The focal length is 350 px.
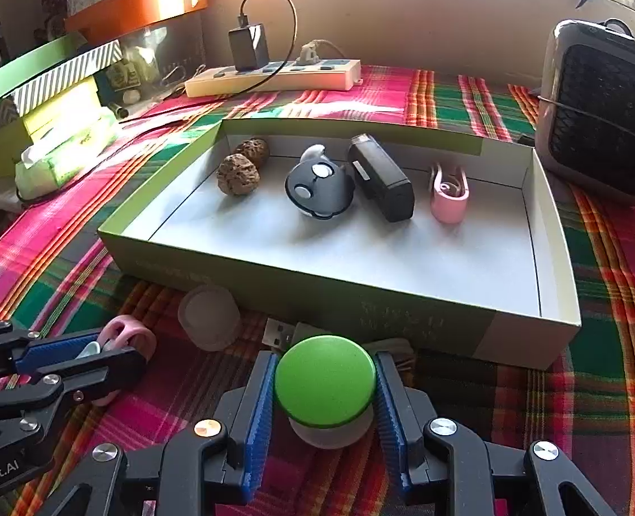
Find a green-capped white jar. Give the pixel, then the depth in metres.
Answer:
(326, 381), 0.103 metres

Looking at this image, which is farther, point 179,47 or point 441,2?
point 179,47

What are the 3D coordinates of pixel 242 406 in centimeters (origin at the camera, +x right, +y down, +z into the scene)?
(-2.1, 4.0, 8.7)

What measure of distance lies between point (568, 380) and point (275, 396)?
0.126 meters

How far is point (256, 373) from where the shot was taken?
10.2 centimetres

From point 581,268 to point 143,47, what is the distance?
0.657m

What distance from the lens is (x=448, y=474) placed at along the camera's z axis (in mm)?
61

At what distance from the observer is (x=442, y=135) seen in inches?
8.36

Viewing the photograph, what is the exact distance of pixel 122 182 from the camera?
28.8 cm

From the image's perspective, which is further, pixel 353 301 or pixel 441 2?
pixel 441 2

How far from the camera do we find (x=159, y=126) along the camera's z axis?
36.4 centimetres

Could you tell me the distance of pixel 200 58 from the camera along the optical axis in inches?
23.17

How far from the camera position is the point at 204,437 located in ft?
0.239

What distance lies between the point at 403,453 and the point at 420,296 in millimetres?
60

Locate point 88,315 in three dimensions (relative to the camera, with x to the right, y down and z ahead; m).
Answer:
(-0.138, 0.033, 0.175)

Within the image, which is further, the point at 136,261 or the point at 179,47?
the point at 179,47

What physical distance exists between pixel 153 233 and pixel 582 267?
27.3cm

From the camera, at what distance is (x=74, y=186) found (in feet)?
1.014
